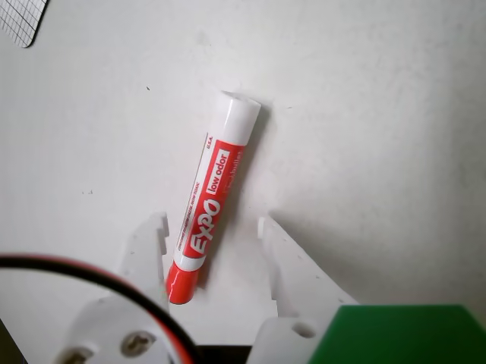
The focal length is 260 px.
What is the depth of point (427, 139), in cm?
10.4
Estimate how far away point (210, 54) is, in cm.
12.0
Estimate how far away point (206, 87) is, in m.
0.126
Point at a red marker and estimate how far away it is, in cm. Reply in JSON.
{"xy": [237, 111], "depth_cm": 10.8}
